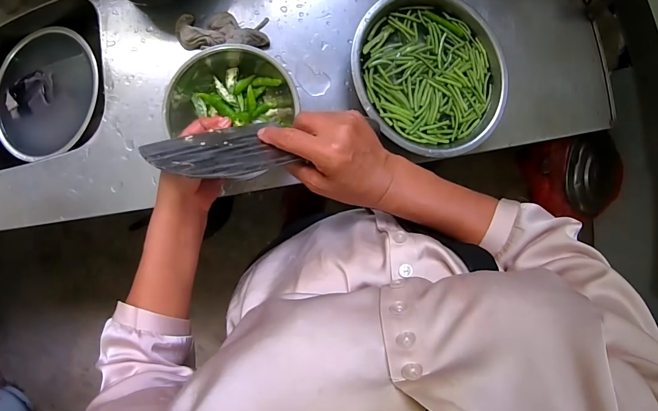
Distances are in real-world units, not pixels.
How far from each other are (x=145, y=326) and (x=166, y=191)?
0.474 ft

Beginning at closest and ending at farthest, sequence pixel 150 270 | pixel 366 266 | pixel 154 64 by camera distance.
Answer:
pixel 366 266 < pixel 150 270 < pixel 154 64

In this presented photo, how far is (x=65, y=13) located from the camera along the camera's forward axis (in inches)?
22.41

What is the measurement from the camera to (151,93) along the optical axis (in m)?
0.55

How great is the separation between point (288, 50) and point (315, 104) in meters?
0.10

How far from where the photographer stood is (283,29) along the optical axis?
0.56 meters

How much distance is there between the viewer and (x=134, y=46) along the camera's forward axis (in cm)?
53.5

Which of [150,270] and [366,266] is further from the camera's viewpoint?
[150,270]

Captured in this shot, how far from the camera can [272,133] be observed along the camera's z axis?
0.35 m

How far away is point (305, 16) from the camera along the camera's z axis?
1.832ft

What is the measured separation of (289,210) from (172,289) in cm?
94.6

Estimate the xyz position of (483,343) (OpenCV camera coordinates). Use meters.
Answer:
(0.092, 0.081, 0.198)

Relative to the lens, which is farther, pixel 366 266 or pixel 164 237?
pixel 164 237

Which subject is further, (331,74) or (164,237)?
(331,74)

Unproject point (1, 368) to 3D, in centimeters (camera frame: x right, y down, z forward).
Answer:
(-156.7, 88.0, 120.6)

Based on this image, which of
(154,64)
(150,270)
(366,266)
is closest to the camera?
(366,266)

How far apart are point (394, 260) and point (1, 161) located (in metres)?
0.86

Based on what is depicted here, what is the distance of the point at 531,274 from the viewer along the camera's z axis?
0.24 meters

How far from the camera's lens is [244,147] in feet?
1.15

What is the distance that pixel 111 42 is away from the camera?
20.50 inches

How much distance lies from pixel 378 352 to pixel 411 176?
205 millimetres

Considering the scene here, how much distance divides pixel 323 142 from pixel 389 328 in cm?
17.3

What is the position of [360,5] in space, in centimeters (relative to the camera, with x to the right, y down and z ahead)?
(6.1, -33.2, 56.9)
